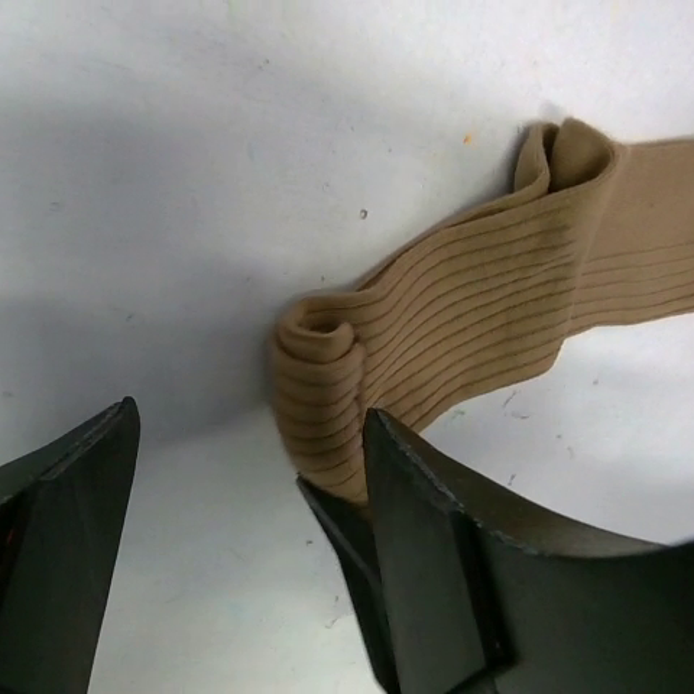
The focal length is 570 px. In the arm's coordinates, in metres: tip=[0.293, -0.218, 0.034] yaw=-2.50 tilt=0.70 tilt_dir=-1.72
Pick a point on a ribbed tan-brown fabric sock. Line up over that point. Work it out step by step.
Ribbed tan-brown fabric sock: at (613, 234)
Where the gripper would land: (211, 381)
Error right in the picture ≈ 0.166 m
Error up in the picture ≈ 0.031 m
Picture right, in the arm's axes = (cos(yaw), sin(yaw)) = (cos(-2.50), sin(-2.50)) = (-0.801, -0.598)
Picture up, in the arm's axes = (-sin(yaw), cos(yaw)) = (0.598, -0.801)
Move = error right × picture right + error up × picture up = 0.166 × (-0.801, -0.598) + 0.031 × (0.598, -0.801) = (-0.114, -0.124) m
New position = tip + move = (0.293, -0.218) + (-0.114, -0.124) = (0.179, -0.342) m
Distance to move = √((-0.114)² + (-0.124)²) = 0.168 m
Lined up before moving (within 0.02 m)? 0.168 ≥ 0.02, so no
